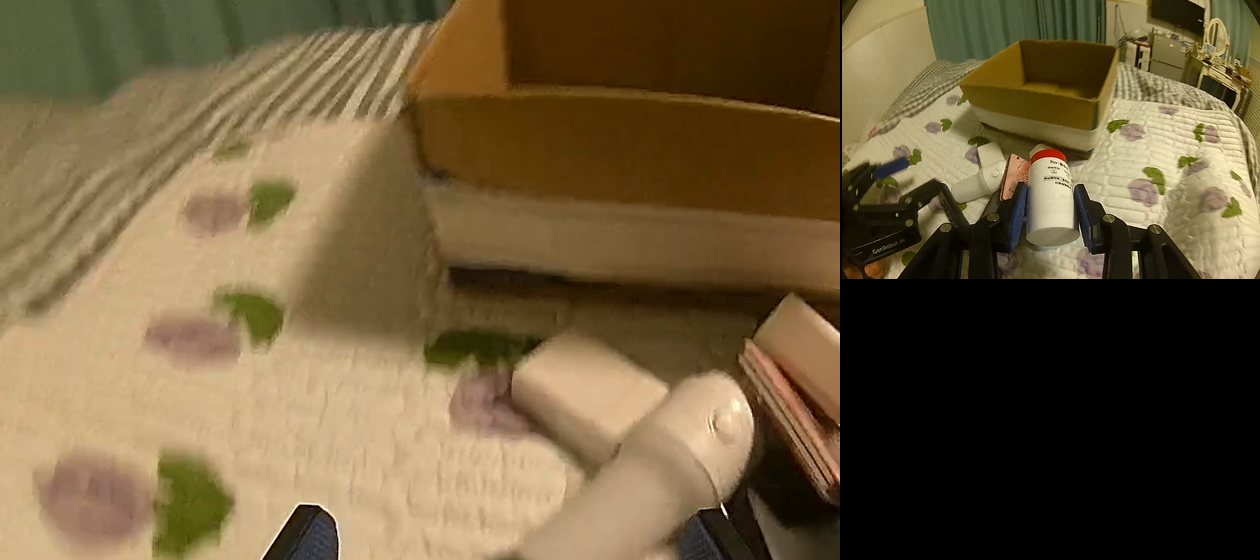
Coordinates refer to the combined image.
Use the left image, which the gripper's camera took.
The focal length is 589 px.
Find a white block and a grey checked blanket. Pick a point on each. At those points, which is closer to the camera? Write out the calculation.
White block: pixel (586, 389), depth ≈ 22.6 cm
Grey checked blanket: pixel (52, 207), depth ≈ 27.4 cm
Depths: 22.6 < 27.4
Closer to the camera: white block
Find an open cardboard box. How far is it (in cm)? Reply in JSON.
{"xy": [682, 160], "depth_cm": 19.2}
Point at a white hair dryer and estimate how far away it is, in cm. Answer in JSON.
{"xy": [654, 476], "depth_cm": 18.6}
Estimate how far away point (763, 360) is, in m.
0.196
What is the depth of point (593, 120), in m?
0.186
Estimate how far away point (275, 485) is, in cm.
19.7
